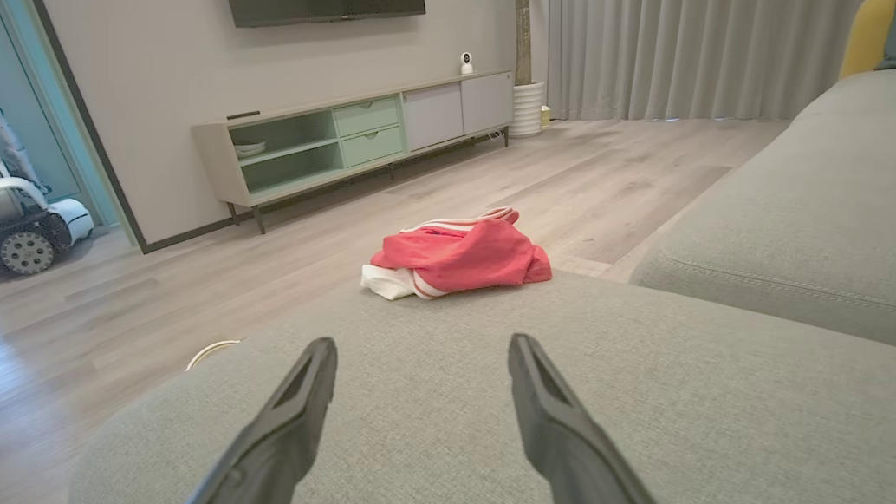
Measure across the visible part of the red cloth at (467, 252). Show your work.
True size ≈ 16.0 cm
Endpoints: (383, 267), (531, 242)
Size in pixels = sqrt((531 - 383)^2 + (267 - 242)^2) = 150 px
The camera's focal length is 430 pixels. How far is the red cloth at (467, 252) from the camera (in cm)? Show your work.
Distance from the camera = focal length * true size / size in pixels = 430 * 16.0 / 150 = 45.9 cm
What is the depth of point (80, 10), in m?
1.637
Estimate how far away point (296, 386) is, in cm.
9.3
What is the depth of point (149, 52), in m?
1.836
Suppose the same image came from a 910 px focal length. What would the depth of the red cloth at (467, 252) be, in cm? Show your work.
Distance from the camera = focal length * true size / size in pixels = 910 * 16.0 / 150 = 97.1 cm
